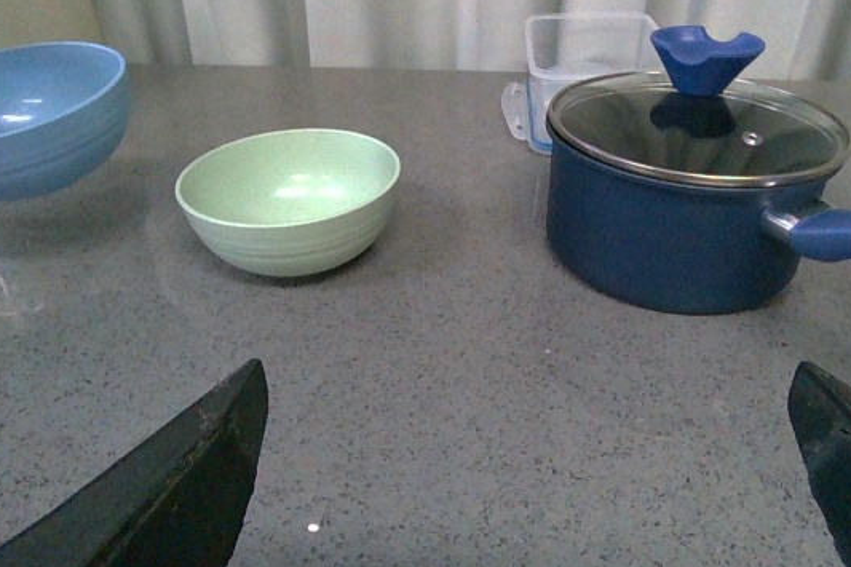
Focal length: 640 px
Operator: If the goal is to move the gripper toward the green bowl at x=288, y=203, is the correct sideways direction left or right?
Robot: left
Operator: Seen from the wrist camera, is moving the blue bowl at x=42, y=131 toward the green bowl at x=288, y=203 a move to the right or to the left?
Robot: right
